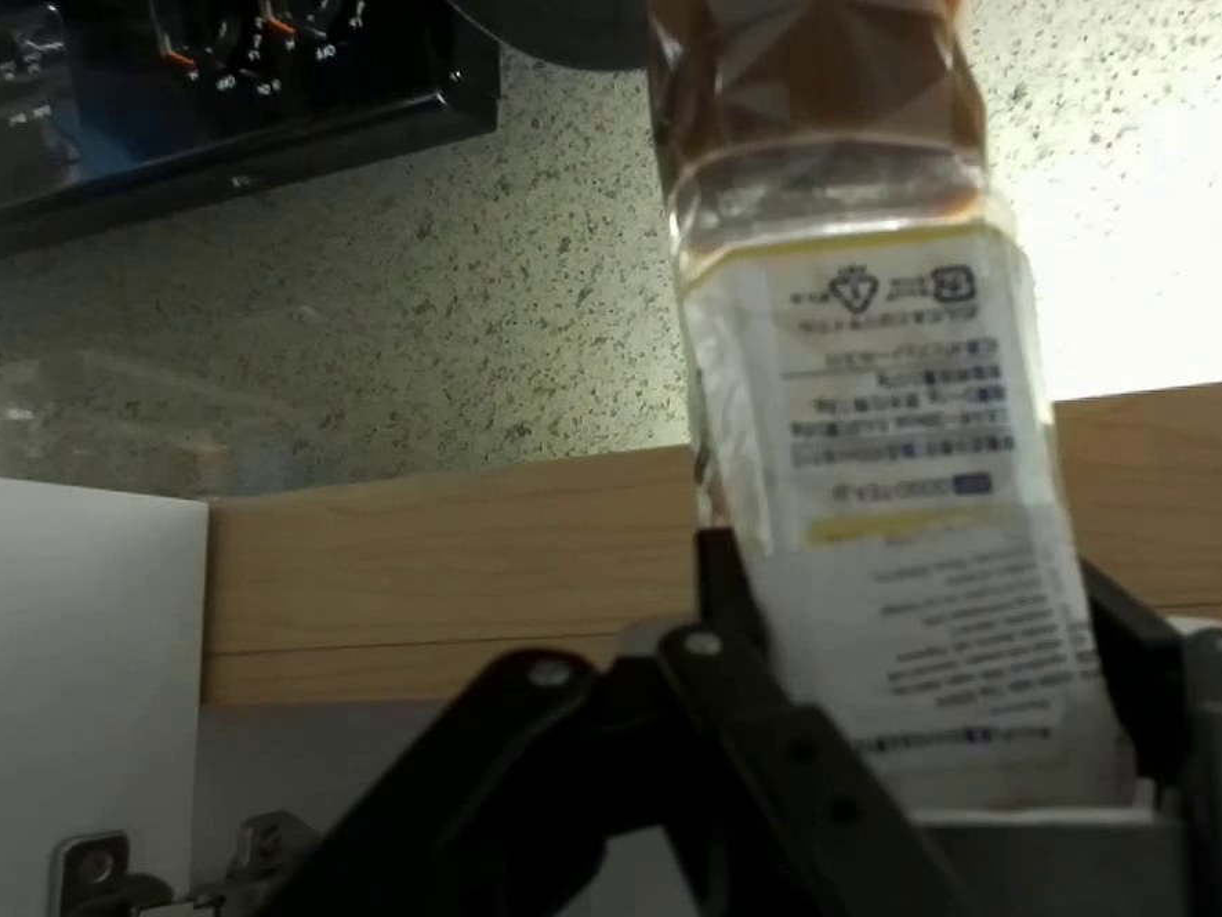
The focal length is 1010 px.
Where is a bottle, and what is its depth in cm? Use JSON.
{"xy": [870, 412], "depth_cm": 14.0}
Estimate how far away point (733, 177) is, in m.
0.150
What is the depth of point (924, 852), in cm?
8.1
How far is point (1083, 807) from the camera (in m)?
0.134
